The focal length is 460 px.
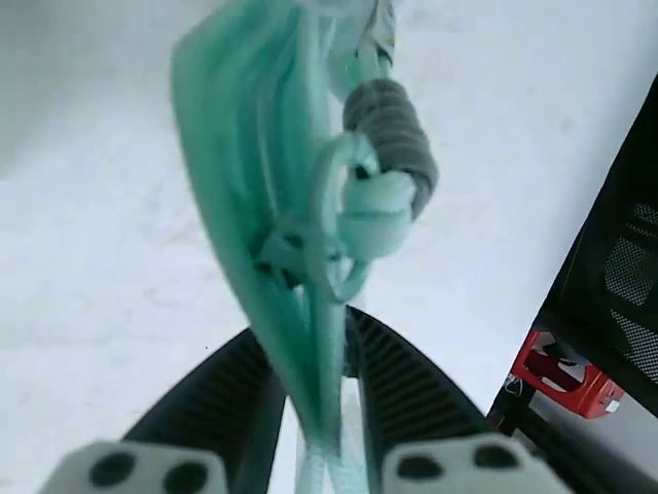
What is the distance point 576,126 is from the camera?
0.33m

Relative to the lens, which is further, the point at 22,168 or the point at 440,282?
the point at 440,282

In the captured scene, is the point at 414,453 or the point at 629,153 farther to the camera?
the point at 629,153

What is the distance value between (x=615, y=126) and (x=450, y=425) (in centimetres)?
34.2

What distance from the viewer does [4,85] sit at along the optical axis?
18.1 centimetres

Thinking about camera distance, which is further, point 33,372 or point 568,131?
point 568,131

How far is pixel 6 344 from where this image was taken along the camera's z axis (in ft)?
0.75

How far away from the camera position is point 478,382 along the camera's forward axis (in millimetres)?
434

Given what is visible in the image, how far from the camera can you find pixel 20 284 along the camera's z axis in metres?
0.22

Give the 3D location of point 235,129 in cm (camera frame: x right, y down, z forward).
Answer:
(-2.3, -2.6, 10.3)

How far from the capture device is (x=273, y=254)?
10.5cm

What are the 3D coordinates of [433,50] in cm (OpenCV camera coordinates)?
(5.2, -10.8, 25.6)

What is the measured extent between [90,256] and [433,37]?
210mm

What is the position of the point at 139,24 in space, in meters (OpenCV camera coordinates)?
(-0.083, -0.092, 0.193)

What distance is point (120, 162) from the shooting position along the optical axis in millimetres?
213

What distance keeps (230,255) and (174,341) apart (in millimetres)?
194

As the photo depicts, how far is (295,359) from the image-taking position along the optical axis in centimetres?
10.9

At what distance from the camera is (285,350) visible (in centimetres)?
10.8

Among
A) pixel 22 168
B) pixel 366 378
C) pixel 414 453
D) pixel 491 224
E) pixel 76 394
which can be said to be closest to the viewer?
pixel 414 453

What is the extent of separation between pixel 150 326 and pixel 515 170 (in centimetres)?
25.8

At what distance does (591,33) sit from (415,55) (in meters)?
0.13

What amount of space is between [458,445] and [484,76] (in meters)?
0.25

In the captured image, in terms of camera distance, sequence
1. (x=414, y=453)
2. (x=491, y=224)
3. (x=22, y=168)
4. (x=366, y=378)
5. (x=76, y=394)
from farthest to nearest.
(x=491, y=224) > (x=76, y=394) > (x=22, y=168) > (x=366, y=378) > (x=414, y=453)
